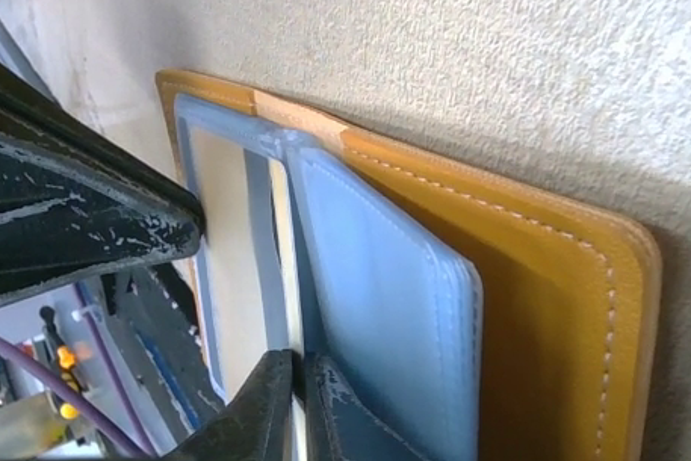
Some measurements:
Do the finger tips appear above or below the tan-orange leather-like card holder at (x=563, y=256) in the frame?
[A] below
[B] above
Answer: [A] below
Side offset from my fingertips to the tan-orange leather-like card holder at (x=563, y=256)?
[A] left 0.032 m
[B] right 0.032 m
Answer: [B] right 0.032 m
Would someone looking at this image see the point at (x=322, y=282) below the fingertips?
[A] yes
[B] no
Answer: [B] no
